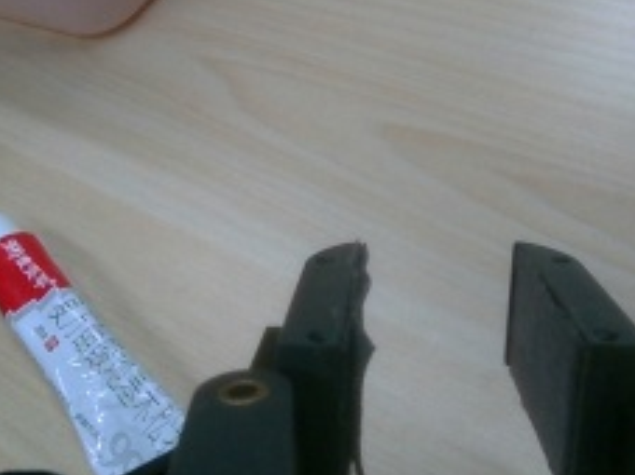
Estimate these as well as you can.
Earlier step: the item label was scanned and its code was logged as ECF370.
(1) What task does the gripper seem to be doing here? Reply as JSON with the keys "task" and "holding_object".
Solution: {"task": "possibly reaching for an item on the table, though the photo doesn't make the goal clear", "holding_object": false}
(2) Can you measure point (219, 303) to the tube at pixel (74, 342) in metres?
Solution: approximately 0.039 metres
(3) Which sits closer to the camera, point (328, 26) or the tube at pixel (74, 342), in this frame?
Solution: the tube at pixel (74, 342)
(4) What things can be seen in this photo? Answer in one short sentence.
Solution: A red and white tube, part of a pinkish object and dark gripper jaws are seen over a light wood-grain surface.
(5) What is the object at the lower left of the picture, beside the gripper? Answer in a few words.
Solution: A squeezable tube, like toothpaste or ointment
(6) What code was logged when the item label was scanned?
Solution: ECF370
